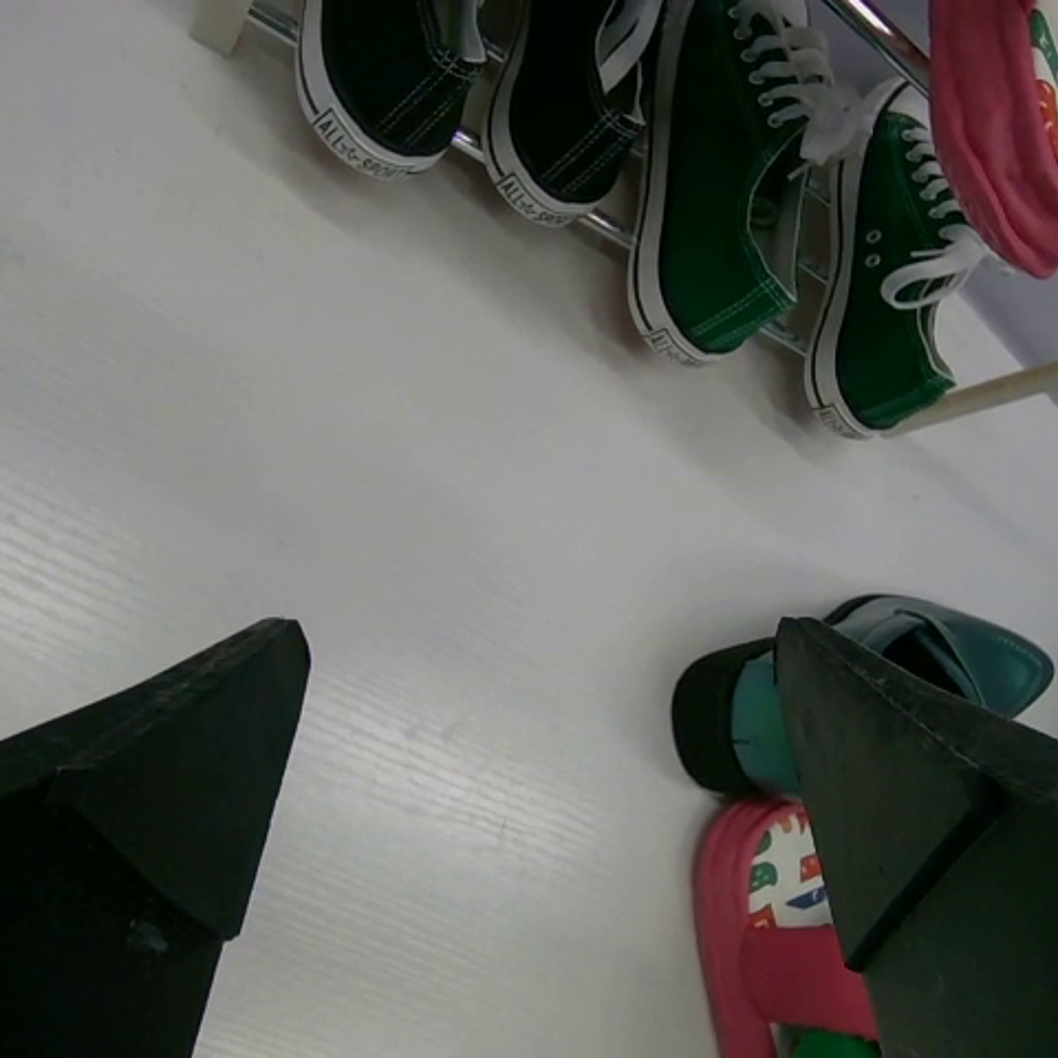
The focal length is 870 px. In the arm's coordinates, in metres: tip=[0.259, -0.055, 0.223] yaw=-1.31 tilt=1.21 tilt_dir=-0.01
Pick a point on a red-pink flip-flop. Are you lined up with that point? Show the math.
Red-pink flip-flop: pixel (770, 948)
Spot straight below the gripper: (225, 696)
Offset right in the picture: about 0.255 m
Offset up in the picture: about -0.116 m
Picture right, in the arm's axes = (cos(yaw), sin(yaw)) = (cos(-1.31), sin(-1.31)) = (0.258, -0.966)
Picture up, in the arm's axes = (-sin(yaw), cos(yaw)) = (0.966, 0.258)
Move = offset right * picture right + offset up * picture up = 0.255 * (0.258, -0.966) + (-0.116) * (0.966, 0.258) = (-0.046, -0.276) m
Target = tip + move = (0.259, -0.055) + (-0.046, -0.276) = (0.213, -0.331) m
Length of the move = sqrt((-0.046)^2 + (-0.276)^2) = 0.280 m
Lined up (within 0.02 m)? 0.280 >= 0.02, so no
